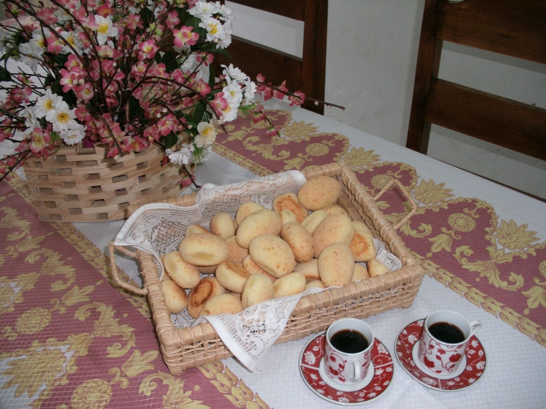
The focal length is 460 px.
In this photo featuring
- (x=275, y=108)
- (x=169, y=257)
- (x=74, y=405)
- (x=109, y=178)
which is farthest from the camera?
(x=275, y=108)

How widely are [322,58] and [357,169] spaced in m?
0.55

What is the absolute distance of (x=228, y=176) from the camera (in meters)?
1.17

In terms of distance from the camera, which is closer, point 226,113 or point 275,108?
point 226,113

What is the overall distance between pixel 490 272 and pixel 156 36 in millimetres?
740

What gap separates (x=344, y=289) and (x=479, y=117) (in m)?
0.88

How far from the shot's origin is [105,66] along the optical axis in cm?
75

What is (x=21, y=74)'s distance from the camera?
0.83m

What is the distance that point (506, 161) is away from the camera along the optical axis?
9.78 feet

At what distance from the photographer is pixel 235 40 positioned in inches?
69.6

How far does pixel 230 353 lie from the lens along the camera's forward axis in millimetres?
708

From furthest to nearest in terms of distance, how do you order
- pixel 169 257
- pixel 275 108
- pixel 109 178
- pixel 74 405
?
pixel 275 108 → pixel 109 178 → pixel 169 257 → pixel 74 405

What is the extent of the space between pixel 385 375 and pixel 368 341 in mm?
60

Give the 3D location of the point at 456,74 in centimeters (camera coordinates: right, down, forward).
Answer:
(116, -82, 294)

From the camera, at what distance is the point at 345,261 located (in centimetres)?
75

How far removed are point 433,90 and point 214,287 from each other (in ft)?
3.25

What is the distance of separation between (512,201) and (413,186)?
0.72 ft

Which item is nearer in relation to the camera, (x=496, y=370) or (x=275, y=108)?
(x=496, y=370)

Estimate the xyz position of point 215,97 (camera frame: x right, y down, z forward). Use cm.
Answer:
(-10, -18, 80)

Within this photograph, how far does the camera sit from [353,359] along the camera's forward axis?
63cm

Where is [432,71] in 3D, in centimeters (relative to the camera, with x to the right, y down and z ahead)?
(47, -40, 138)

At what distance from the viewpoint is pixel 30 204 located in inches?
42.5

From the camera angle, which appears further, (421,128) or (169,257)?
(421,128)
